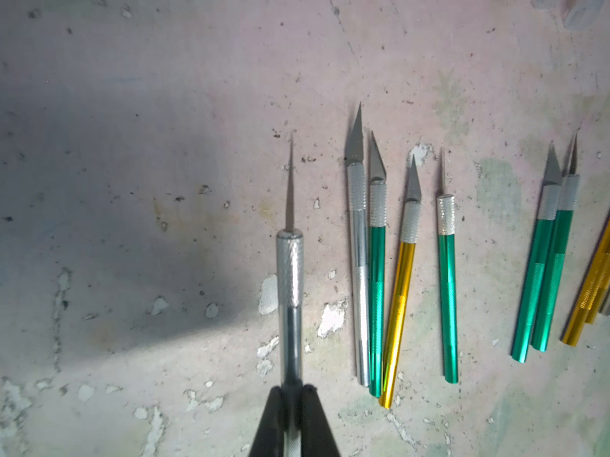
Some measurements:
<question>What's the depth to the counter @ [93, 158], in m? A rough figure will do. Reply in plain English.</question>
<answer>It's 0.10 meters away.</answer>
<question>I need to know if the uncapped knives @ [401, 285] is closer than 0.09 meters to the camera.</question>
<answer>No.</answer>
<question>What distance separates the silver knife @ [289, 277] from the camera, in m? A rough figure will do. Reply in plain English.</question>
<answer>It's about 0.08 meters away.</answer>
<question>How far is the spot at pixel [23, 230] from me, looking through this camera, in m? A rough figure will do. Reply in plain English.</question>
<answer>Around 0.09 meters.</answer>
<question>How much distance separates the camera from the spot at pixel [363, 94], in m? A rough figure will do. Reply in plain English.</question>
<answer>0.13 meters, roughly.</answer>
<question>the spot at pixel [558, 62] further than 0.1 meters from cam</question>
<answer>Yes.</answer>
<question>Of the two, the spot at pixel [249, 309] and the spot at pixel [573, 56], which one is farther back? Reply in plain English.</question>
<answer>The spot at pixel [573, 56] is the more distant one.</answer>
